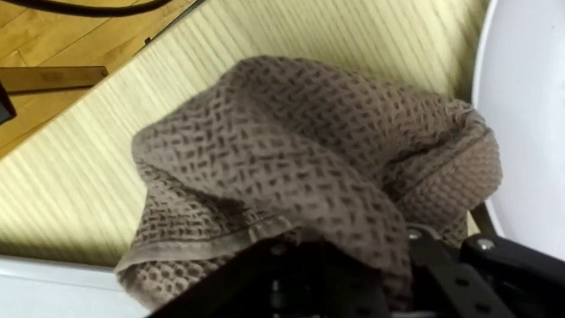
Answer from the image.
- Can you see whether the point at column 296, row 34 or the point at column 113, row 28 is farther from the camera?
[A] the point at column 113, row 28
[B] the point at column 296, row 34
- [A]
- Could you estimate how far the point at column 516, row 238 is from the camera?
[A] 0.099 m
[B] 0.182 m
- [B]
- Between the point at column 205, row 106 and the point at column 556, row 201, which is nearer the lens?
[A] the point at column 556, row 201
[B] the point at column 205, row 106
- [B]
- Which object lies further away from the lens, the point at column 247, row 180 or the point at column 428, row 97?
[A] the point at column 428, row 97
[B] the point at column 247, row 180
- [A]
